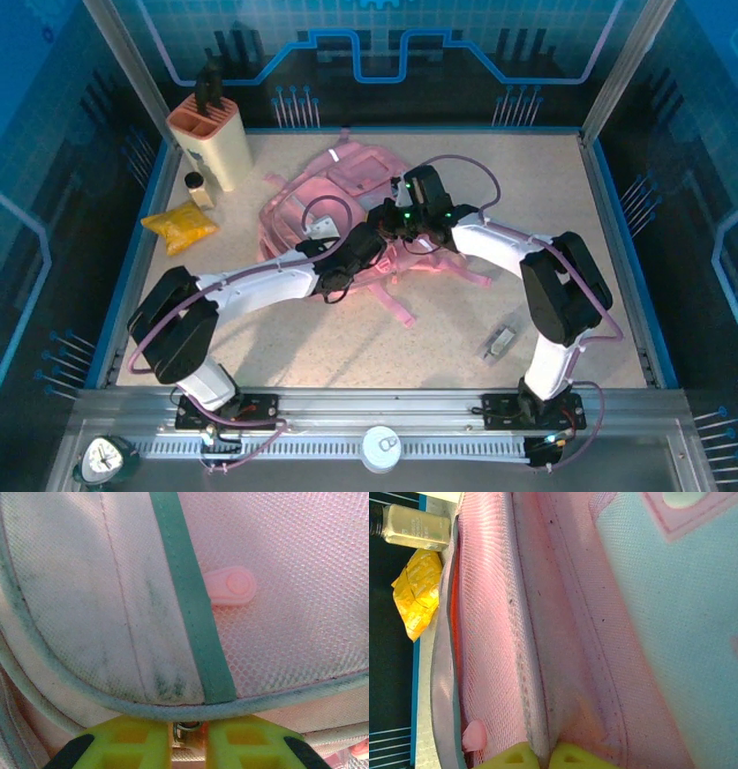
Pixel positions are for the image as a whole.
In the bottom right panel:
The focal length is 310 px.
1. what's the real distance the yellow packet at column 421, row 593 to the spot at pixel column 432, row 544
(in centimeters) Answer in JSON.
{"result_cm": 7}
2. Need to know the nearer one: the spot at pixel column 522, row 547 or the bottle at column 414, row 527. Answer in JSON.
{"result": "spot at pixel column 522, row 547"}
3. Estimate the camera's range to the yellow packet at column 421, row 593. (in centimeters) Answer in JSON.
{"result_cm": 45}
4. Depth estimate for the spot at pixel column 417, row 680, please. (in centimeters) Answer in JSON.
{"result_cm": 62}
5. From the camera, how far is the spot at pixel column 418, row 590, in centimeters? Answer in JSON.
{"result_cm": 45}
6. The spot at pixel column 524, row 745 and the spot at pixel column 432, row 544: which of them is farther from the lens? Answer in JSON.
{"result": "spot at pixel column 432, row 544"}
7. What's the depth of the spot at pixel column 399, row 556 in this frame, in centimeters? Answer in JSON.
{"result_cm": 59}
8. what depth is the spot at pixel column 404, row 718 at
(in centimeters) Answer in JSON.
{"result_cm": 63}
